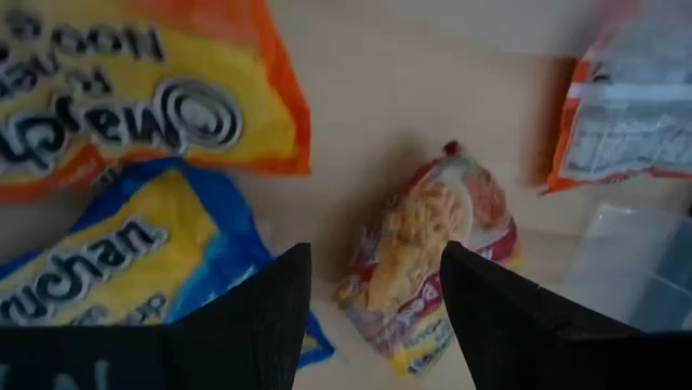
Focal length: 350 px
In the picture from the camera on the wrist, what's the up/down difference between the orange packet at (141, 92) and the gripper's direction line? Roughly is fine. Jog 50 millimeters up.
